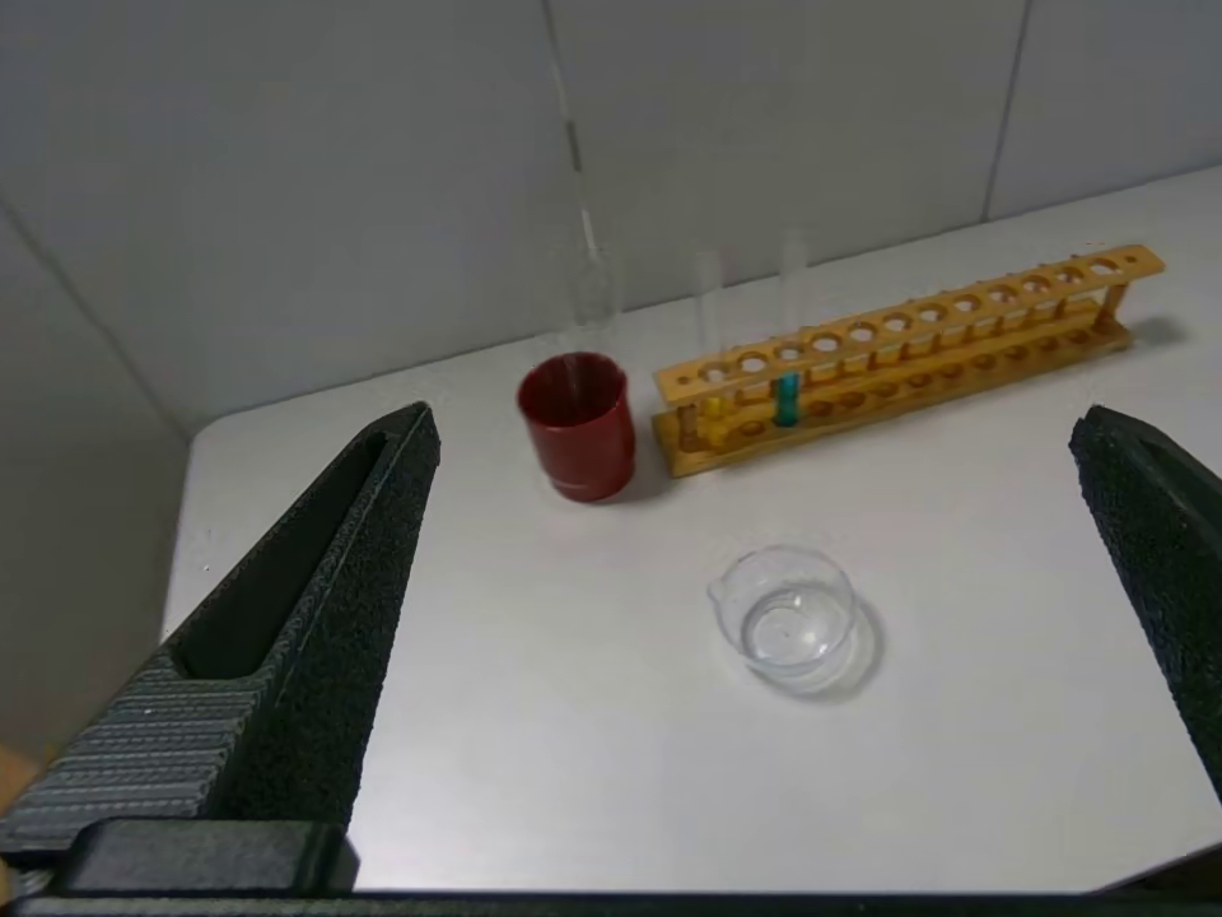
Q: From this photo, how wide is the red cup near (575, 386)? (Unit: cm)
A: About 7.3 cm.
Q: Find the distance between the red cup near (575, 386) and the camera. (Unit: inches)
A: About 24.5 in.
